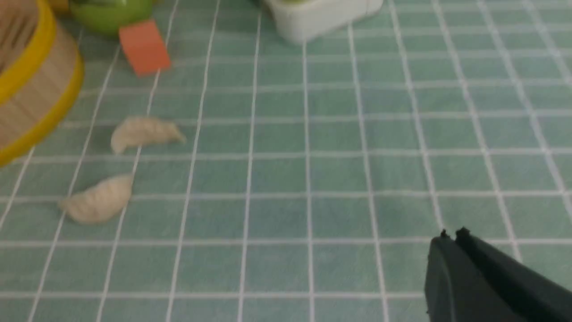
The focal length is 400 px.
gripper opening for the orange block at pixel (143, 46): 3.7 centimetres
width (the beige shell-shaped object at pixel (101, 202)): 2.8 centimetres
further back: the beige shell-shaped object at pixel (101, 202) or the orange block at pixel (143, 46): The orange block
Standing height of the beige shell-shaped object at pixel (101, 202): 2.4 centimetres
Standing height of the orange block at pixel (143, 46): 3.8 centimetres
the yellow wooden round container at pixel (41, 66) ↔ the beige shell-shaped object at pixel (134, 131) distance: 9.6 centimetres
